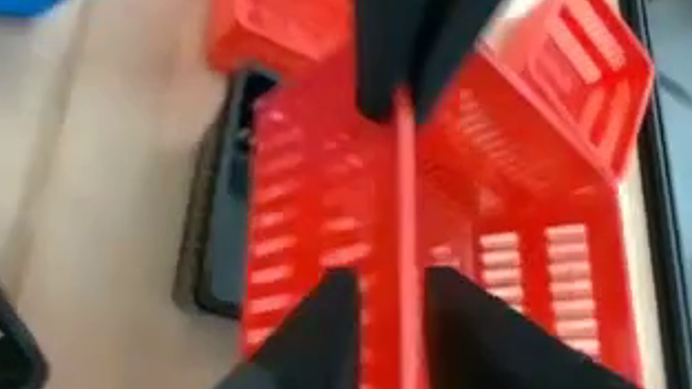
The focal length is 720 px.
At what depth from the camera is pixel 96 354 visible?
294mm

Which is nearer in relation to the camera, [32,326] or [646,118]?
[32,326]

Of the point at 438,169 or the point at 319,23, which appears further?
the point at 319,23

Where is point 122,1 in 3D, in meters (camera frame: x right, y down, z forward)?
(-0.110, -0.095, 0.349)

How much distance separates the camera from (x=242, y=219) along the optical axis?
1.158 feet

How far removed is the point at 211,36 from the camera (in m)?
0.36

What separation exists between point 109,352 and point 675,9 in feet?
10.85

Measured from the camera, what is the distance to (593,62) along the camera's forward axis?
1.942ft

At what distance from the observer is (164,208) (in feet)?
1.09

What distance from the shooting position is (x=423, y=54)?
0.14 meters

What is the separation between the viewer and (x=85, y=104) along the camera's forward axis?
32.1 cm

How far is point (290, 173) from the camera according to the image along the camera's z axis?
0.566ft

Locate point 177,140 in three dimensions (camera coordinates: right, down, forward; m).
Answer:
(-0.082, -0.026, 0.347)

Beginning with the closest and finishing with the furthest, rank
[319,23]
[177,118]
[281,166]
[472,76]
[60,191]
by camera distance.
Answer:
[281,166], [472,76], [60,191], [177,118], [319,23]

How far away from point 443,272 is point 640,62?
53.4 centimetres

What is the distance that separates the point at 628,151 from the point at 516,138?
319 millimetres

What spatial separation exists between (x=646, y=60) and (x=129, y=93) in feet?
1.37

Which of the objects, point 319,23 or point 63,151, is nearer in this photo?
point 63,151

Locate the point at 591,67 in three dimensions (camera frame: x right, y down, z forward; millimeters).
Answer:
(201, -105, 594)

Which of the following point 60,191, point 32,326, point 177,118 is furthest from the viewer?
point 177,118

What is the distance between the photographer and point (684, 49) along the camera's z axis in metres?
3.03

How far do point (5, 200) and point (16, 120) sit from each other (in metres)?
0.04

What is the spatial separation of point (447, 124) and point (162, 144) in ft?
0.55
